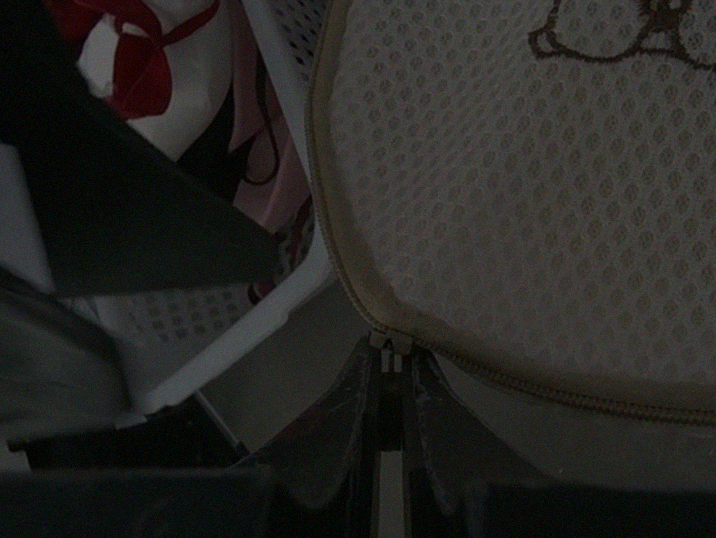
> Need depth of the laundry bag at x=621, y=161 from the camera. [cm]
11.5 cm
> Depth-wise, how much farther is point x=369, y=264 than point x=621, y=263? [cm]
2.2 cm
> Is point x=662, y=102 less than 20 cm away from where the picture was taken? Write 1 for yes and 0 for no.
1
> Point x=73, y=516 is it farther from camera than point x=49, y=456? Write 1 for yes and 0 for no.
0
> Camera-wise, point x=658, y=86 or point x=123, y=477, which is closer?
point x=123, y=477
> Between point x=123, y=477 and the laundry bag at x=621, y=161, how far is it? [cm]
10.6 cm
